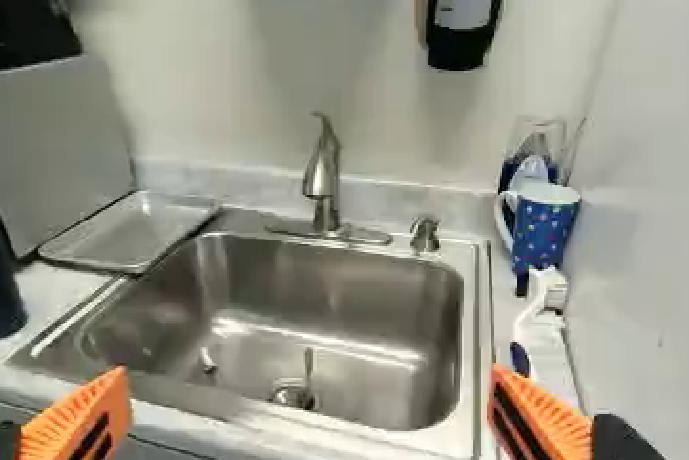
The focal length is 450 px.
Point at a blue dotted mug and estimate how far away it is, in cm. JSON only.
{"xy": [544, 207], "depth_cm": 66.5}
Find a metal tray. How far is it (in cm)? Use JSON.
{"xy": [125, 237], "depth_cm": 88.1}
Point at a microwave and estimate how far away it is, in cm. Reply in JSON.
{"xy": [23, 146], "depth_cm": 75.2}
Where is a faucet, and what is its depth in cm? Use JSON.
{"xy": [426, 226], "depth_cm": 85.4}
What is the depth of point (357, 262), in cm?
83.3
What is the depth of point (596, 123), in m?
0.641
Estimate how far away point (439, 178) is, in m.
0.875
